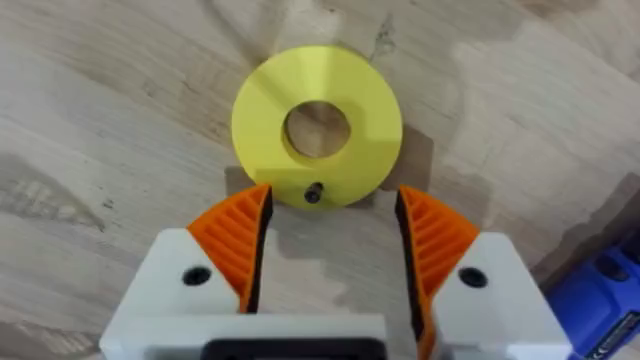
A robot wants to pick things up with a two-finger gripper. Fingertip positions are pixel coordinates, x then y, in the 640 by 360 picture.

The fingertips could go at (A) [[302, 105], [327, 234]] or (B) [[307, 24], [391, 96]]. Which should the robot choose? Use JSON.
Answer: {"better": "A", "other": "finger_hits_object"}

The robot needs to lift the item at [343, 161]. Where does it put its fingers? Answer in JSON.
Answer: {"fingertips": [[318, 128], [416, 137]]}

